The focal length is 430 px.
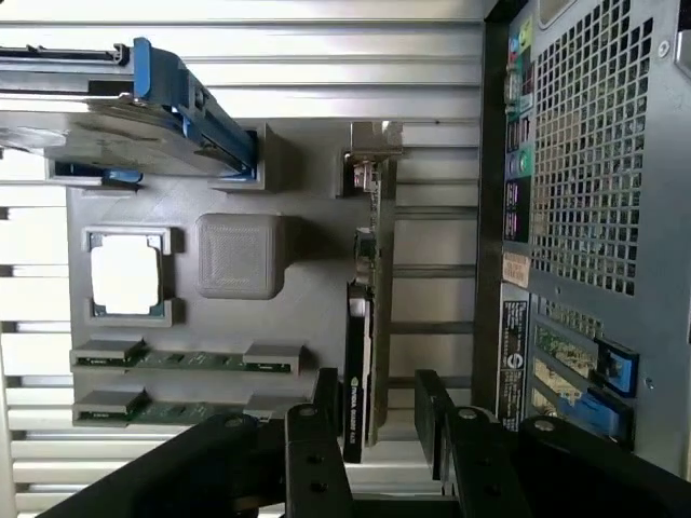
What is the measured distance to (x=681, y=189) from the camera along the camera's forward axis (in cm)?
12.4

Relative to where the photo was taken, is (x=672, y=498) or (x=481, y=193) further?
(x=481, y=193)

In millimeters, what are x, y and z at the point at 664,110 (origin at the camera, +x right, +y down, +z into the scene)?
(99, -47, 130)

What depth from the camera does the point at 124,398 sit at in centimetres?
27.9

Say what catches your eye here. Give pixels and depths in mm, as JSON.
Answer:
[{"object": "tray", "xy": [313, 183], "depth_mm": 278}, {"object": "square processor chip", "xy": [129, 274], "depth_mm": 269}, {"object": "gpu", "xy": [368, 313], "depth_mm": 210}]

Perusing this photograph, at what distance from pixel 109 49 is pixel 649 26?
297mm

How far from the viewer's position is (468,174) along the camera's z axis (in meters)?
0.283

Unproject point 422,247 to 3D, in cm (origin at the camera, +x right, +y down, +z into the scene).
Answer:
(5.3, -1.1, 28.8)

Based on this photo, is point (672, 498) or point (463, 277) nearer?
point (672, 498)

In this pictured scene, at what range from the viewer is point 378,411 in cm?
26.7

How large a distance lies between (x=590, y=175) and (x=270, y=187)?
6.53 inches

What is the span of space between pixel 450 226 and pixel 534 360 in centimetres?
10.1

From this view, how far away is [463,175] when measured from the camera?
28.3 centimetres

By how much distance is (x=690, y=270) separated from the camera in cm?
12.1

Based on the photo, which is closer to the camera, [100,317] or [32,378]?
[100,317]

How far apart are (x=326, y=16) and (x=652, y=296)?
24.6 cm

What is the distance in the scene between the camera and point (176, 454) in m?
0.087

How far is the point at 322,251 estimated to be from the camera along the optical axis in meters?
0.282
